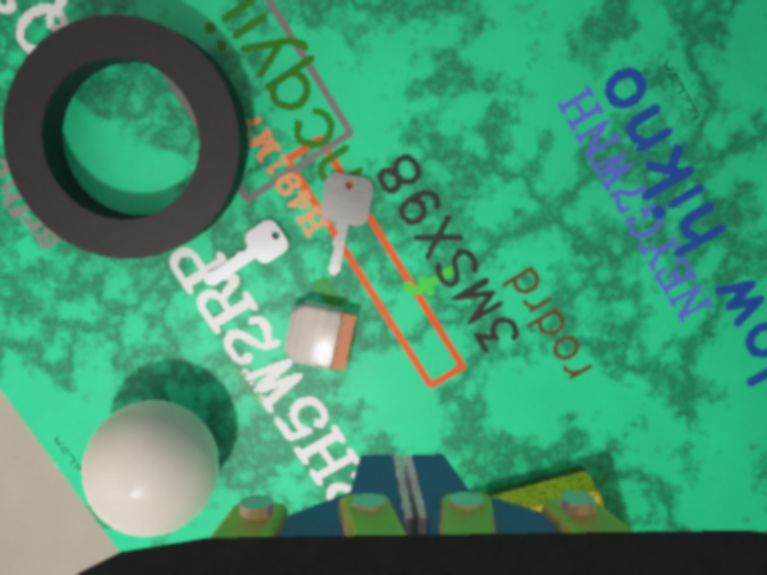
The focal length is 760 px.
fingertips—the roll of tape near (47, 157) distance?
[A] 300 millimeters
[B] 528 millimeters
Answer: A
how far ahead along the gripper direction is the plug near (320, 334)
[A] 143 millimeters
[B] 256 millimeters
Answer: B
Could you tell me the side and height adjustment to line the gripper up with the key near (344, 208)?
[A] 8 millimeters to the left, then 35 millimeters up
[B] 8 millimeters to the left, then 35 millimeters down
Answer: A
